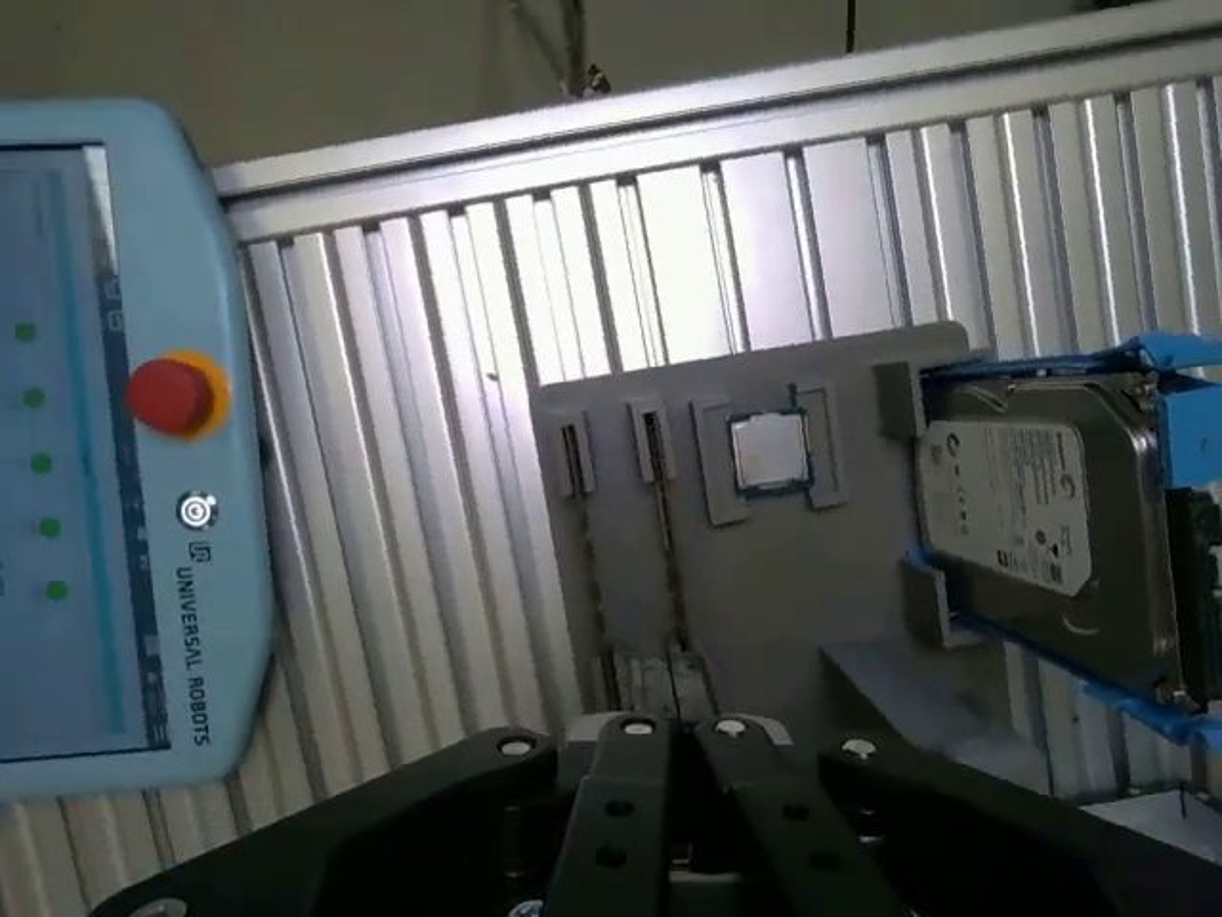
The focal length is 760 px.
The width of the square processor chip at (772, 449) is 0.03 m.
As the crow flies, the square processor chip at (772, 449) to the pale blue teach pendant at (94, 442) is 0.29 m.
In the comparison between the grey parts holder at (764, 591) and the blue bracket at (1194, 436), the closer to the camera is the blue bracket.
